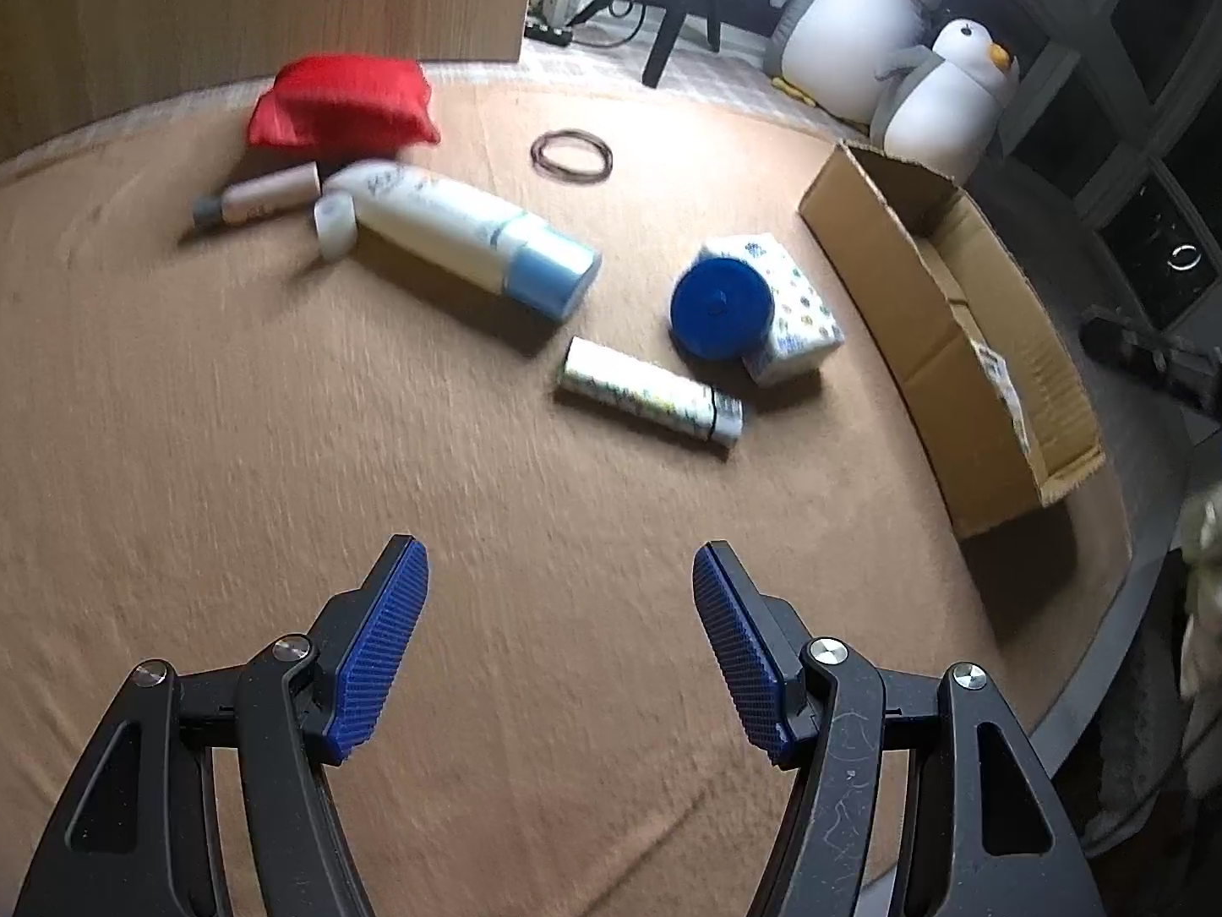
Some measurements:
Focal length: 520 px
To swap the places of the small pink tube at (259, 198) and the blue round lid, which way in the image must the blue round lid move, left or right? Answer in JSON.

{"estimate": "left"}

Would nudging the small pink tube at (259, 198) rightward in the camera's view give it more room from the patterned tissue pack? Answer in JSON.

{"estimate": "no"}

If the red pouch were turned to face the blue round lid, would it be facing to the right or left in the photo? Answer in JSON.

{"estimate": "right"}

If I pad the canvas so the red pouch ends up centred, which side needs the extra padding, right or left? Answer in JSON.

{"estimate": "left"}

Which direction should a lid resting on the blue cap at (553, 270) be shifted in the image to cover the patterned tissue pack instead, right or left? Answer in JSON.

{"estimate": "right"}

